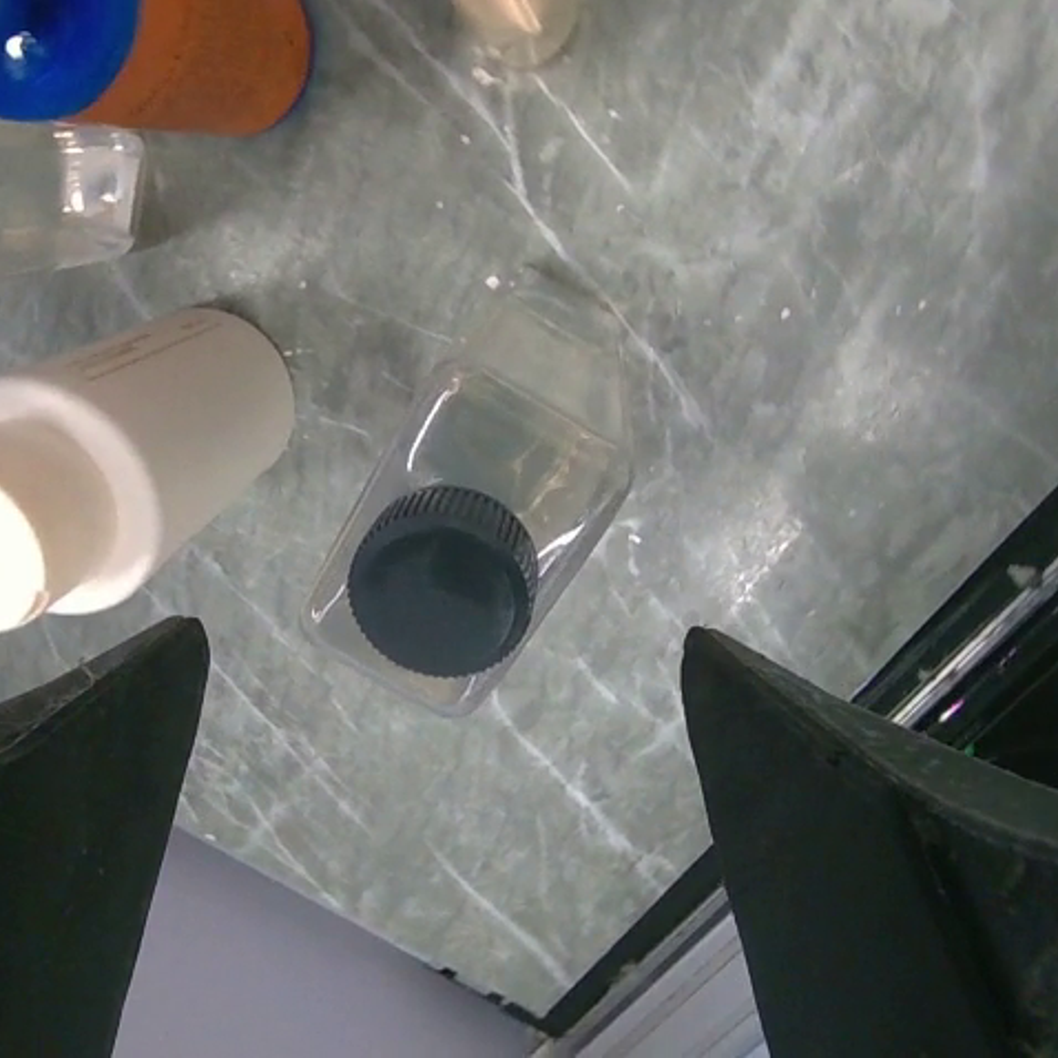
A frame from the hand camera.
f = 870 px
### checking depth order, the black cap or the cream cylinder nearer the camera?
black cap

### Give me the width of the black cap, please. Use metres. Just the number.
0.034

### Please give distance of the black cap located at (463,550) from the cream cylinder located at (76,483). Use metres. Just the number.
0.114

